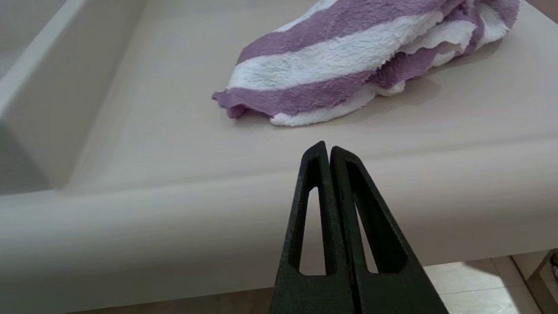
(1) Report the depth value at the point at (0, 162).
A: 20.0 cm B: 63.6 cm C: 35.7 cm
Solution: A
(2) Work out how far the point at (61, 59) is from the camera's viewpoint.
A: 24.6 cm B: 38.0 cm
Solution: A
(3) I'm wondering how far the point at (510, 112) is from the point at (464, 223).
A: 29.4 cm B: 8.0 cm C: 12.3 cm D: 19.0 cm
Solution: B
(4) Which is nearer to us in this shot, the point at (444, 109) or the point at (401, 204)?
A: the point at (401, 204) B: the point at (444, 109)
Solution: A
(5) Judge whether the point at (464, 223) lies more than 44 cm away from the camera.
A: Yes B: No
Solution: B
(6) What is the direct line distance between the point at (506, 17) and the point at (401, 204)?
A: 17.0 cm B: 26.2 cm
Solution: A
